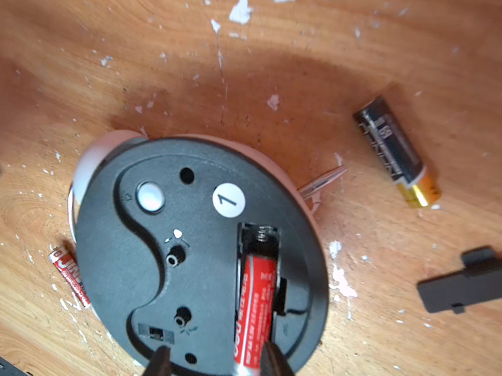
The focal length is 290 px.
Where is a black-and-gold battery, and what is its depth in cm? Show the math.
Position in the image: (376, 120)
Edge pixels: (366, 105), (430, 204)
Apparent size = sqrt((430 - 366)^2 + (204 - 105)^2) = 118 px
Physical size: about 4.9 cm
Depth = focal length * physical size / apparent size = 290 * 4.9 / 118 = 12.0 cm
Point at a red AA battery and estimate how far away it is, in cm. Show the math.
Position in the image: (259, 279)
Edge pixels: (237, 318), (271, 322)
Apparent size = sqrt((271 - 237)^2 + (322 - 318)^2) = 34 px
Physical size: about 1.4 cm
Depth = focal length * physical size / apparent size = 290 * 1.4 / 34 = 11.9 cm
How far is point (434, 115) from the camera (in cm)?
12.6
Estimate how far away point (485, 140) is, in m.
0.123
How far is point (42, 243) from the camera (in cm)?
23.5
